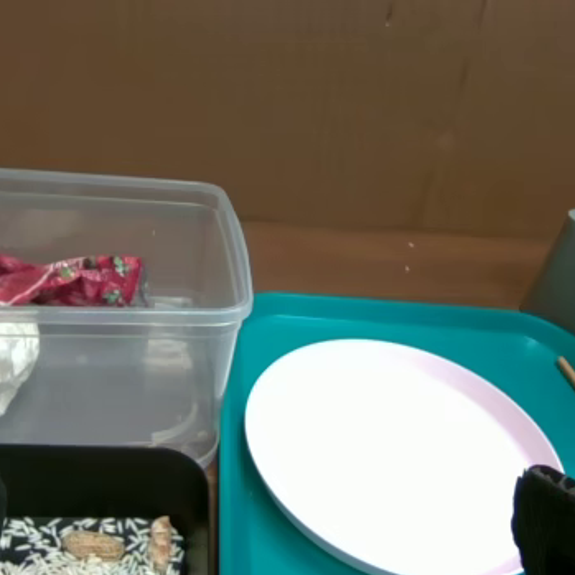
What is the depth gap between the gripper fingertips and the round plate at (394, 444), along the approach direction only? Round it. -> 19 centimetres more.
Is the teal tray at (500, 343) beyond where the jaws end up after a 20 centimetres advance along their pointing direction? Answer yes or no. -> Yes
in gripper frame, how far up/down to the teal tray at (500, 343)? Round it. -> The up/down offset of the teal tray at (500, 343) from the tool axis, in the gripper's frame, is 16 centimetres down.
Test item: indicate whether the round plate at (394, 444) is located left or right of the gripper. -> Looks like right.
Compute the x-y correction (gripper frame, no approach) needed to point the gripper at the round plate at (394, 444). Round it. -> The gripper should go 8 centimetres right and 15 centimetres down.
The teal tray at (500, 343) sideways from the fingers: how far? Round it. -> 20 centimetres right.
